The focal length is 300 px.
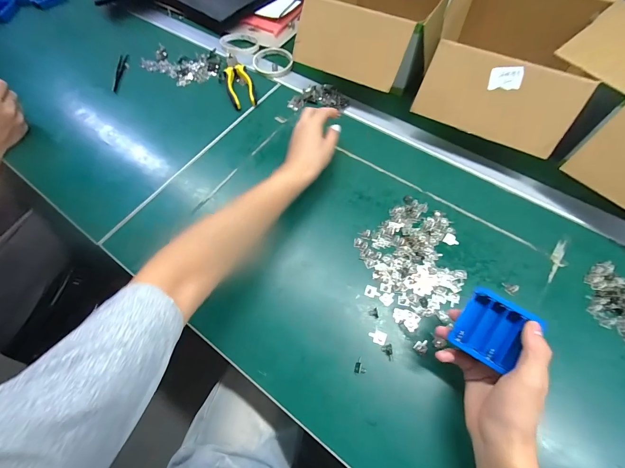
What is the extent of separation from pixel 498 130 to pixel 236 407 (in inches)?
22.65

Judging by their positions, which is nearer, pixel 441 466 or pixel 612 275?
pixel 441 466

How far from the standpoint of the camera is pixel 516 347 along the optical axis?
285 mm

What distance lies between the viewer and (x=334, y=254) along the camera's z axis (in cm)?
43.6

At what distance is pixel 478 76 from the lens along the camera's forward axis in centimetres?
43.7

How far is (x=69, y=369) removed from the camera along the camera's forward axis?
200 mm

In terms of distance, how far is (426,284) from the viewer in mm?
410

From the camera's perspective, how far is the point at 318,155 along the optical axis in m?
0.45

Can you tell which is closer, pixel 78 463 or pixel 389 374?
pixel 78 463

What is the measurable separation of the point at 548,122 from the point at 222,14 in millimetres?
685

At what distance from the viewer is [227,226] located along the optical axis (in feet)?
1.12

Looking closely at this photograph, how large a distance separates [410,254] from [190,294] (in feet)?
0.97

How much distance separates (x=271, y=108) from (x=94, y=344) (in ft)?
1.60

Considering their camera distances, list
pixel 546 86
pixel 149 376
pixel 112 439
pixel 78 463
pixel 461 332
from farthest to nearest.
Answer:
pixel 546 86 > pixel 461 332 > pixel 149 376 > pixel 112 439 > pixel 78 463

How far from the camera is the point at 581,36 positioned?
0.41 metres

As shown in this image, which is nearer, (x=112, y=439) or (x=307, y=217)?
(x=112, y=439)

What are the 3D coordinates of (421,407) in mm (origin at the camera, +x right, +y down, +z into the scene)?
(128, 204, 350)

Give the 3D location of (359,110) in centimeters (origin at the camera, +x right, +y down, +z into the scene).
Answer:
(9.0, -23.9, 57.3)

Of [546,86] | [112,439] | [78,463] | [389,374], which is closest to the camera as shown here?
[78,463]

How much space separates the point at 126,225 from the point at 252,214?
249mm

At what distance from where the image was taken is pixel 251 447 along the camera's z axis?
1.342 ft

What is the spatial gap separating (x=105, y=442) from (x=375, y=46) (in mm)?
649

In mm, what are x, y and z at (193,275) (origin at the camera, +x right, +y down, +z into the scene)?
(-126, 44, 314)
